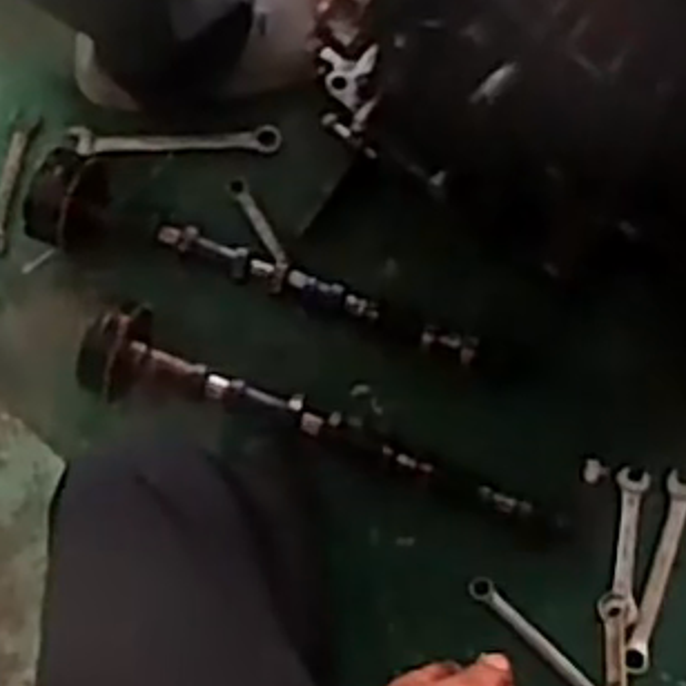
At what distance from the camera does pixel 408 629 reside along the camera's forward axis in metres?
1.076

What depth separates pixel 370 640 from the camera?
1.082 m

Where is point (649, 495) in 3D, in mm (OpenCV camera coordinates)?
(260, 130, 1084)

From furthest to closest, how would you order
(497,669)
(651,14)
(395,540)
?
1. (395,540)
2. (651,14)
3. (497,669)

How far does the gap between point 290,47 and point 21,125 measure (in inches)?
10.86

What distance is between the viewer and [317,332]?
3.689ft

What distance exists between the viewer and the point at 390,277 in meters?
1.126

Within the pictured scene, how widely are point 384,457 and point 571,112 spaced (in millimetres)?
336

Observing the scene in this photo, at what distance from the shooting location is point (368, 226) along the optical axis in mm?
1125

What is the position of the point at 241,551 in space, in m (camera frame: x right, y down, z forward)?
(-0.054, 0.111, 0.676)

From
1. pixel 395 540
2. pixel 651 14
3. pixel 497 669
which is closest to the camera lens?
pixel 497 669

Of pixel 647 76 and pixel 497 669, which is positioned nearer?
pixel 497 669

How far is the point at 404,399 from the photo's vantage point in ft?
3.770

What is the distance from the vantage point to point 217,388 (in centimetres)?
108.4

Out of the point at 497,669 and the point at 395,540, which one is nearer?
the point at 497,669

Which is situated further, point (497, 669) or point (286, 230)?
point (286, 230)

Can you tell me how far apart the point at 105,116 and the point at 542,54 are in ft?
1.560

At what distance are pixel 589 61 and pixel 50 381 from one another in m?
0.565

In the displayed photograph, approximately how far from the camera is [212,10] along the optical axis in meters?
1.081

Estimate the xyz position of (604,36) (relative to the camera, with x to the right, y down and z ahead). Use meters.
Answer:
(0.170, -0.199, 0.852)

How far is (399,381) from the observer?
45.04 inches

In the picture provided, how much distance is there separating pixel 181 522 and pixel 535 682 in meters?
0.499

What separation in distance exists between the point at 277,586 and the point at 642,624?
1.023ft
